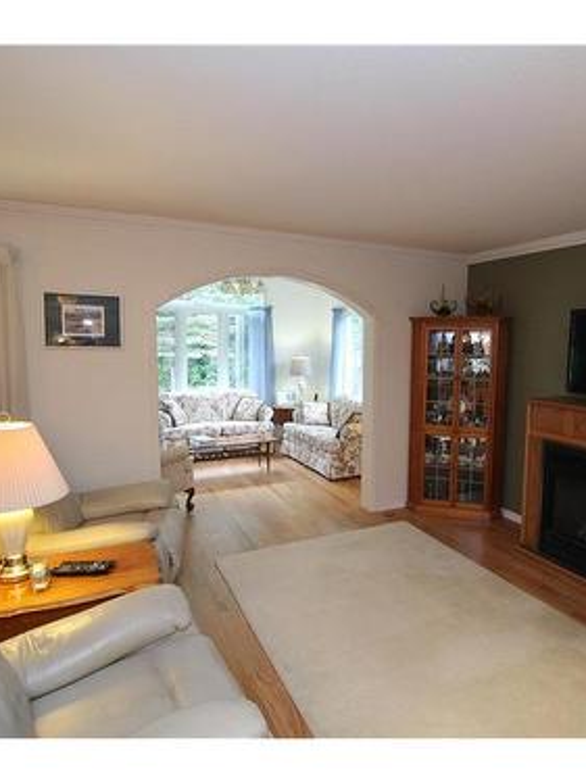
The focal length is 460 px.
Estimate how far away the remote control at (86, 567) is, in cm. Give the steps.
Opposite edges: (51, 569), (115, 567)
Physical span across the line of sight ≈ 28.0 cm
Span in pixels = √((115 − 51)² + (569 − 567)²) = 64 px
Distance = focal length × physical span ÷ span in pixels = 460 × 28.0 ÷ 64 = 201.2 cm
